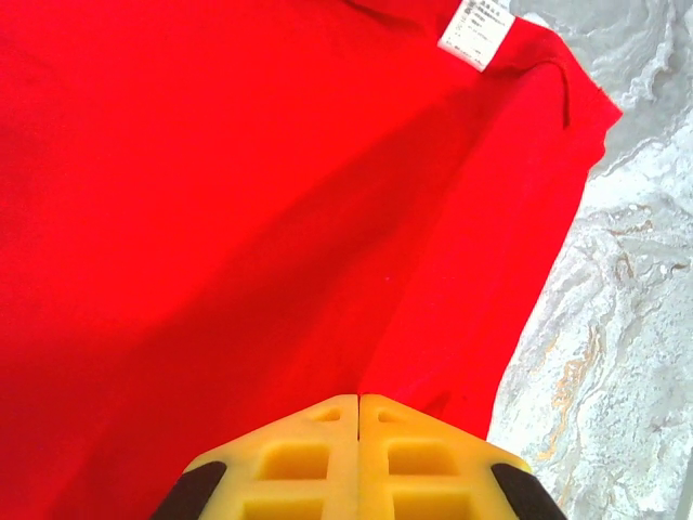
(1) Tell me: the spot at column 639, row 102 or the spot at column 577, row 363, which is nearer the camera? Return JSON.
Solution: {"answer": "spot at column 577, row 363"}
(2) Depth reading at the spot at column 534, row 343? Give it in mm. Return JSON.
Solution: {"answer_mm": 216}
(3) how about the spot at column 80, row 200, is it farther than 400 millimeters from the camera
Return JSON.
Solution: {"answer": false}
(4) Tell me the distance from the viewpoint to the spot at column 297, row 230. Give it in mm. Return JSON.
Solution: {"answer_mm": 191}
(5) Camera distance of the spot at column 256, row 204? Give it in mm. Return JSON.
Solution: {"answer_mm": 189}
